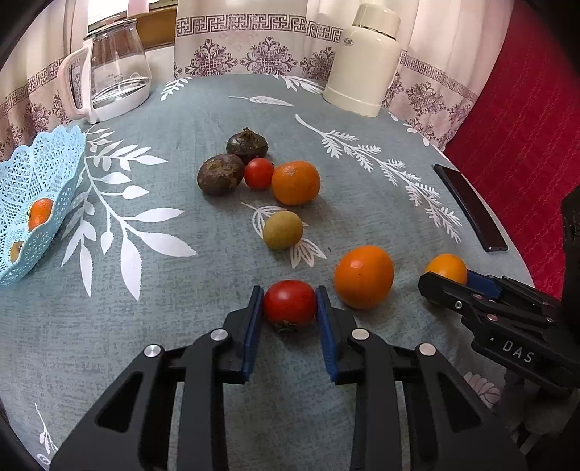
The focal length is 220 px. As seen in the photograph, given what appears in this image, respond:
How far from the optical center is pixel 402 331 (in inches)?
4.96

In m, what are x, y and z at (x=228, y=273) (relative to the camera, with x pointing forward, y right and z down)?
(0.139, -0.038, 0.023)

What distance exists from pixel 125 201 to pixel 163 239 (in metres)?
0.066

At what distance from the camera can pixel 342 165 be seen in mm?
235

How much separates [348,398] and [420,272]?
11.8cm

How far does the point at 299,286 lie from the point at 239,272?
45 mm

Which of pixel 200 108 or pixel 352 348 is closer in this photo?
pixel 352 348

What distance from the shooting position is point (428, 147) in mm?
339

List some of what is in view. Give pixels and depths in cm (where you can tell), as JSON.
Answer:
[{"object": "small tomato", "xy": [258, 173], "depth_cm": 17.8}, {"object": "light blue basket", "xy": [47, 170]}, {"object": "yellow-green fruit", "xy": [283, 230], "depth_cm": 14.4}, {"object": "cream thermos", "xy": [362, 61], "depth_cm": 29.5}, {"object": "red tomato", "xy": [289, 306], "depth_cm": 10.8}, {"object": "round orange", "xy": [363, 276], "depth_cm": 12.0}]

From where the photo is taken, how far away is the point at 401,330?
0.415 feet

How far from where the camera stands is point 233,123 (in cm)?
25.8

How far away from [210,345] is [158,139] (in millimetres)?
255

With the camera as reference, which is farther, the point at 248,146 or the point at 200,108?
the point at 200,108

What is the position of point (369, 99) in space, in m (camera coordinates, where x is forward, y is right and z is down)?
(0.354, 0.158, -0.269)

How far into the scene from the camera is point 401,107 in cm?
66.5

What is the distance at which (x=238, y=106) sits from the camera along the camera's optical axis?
0.296 m

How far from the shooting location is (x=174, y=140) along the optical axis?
0.221 metres
